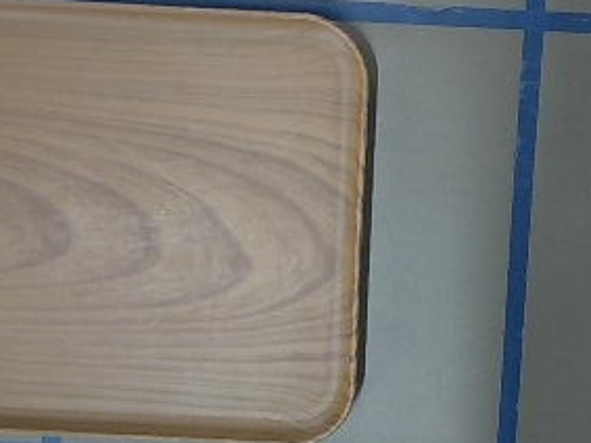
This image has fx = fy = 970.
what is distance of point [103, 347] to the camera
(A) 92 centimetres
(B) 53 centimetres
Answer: (B) 53 centimetres
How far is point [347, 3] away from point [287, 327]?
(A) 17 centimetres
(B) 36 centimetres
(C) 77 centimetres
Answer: (A) 17 centimetres
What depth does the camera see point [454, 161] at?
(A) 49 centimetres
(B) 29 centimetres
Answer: (A) 49 centimetres
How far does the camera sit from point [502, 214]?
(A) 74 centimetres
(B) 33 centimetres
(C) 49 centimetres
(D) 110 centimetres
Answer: (C) 49 centimetres
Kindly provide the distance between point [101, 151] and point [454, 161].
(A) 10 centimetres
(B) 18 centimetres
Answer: (B) 18 centimetres
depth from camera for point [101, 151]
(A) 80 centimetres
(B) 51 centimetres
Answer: (B) 51 centimetres
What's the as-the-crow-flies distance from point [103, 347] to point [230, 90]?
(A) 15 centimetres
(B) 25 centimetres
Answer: (A) 15 centimetres
